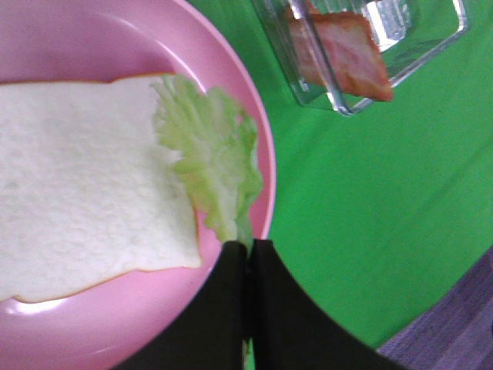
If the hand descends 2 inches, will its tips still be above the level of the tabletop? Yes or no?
Yes.

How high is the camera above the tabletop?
About 8.6 inches.

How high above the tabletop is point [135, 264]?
About 1.0 inches.

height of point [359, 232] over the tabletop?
About 0.0 inches.

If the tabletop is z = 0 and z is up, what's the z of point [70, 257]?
About 1.1 inches.

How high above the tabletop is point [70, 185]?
About 1.3 inches.

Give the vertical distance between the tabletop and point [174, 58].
About 0.6 inches.

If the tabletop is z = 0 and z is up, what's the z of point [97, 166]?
About 1.3 inches.

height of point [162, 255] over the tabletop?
About 1.0 inches.

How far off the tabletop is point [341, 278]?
About 0.0 inches.

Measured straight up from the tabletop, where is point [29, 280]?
About 1.0 inches.

